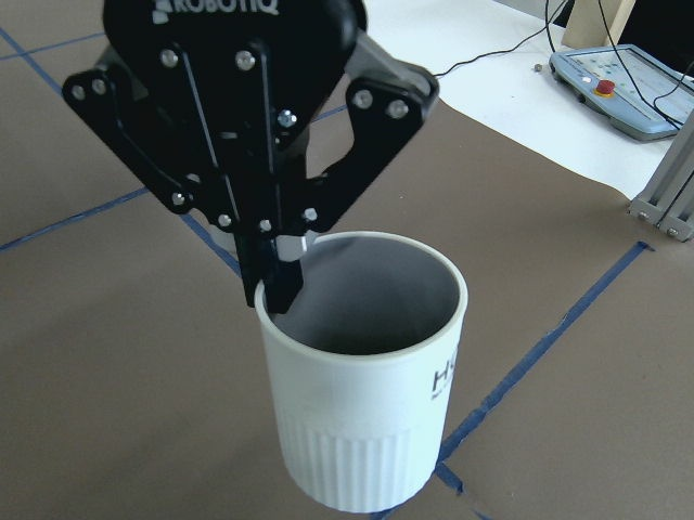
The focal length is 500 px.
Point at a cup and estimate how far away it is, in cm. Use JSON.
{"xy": [376, 374], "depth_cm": 18.5}
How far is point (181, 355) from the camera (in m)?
0.40
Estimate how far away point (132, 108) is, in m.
0.17
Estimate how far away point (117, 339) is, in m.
0.41
